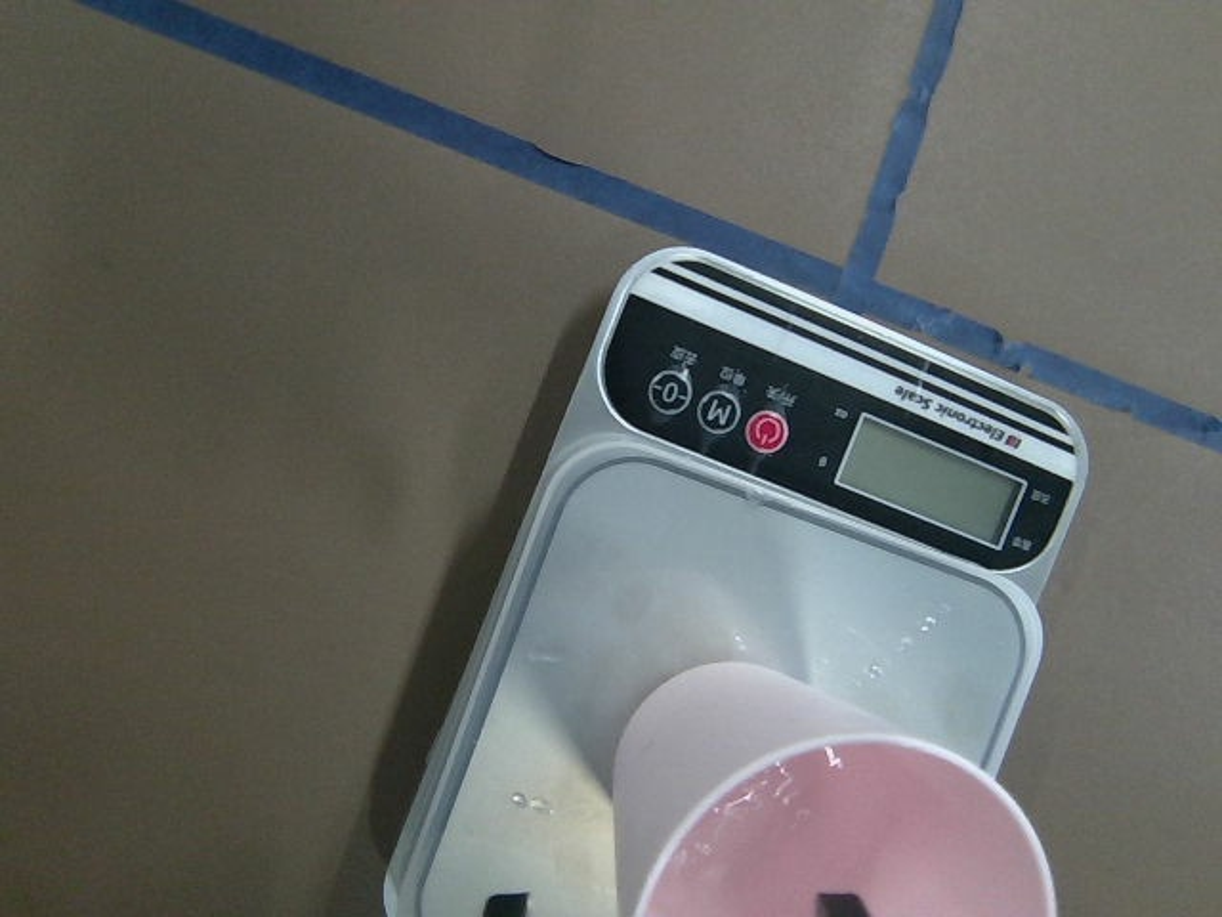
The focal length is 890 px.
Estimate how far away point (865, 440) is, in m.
0.248
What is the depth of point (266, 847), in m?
0.253
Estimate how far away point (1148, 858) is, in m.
0.291
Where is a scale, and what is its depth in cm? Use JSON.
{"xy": [787, 488], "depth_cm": 24.5}
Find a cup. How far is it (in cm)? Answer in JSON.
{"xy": [736, 778], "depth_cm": 16.4}
